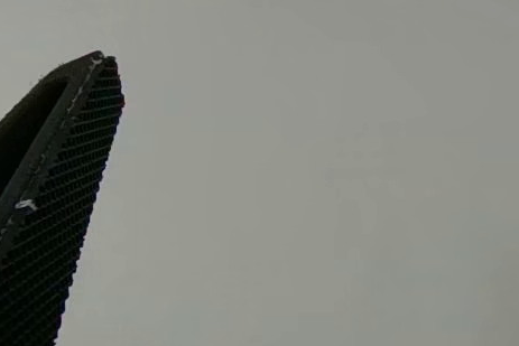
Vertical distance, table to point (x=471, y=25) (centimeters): 0
